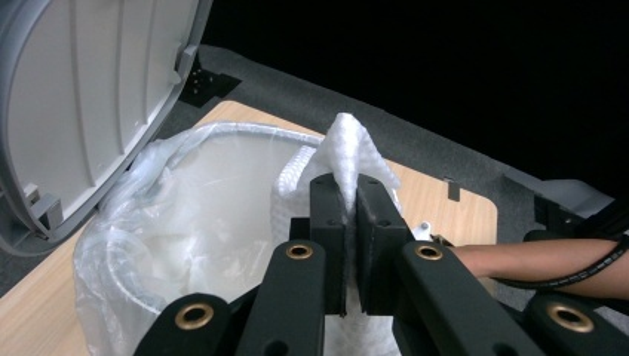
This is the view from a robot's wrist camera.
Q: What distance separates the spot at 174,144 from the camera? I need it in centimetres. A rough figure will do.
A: Estimated at 26 cm.
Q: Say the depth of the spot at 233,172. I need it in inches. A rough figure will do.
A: I'd estimate 13 in.
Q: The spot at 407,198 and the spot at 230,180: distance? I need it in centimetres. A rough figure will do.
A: Just about 37 cm.
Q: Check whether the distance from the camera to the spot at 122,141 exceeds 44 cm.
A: No
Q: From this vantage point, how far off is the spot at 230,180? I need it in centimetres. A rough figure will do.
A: About 33 cm.
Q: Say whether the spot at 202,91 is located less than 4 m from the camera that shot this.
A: Yes
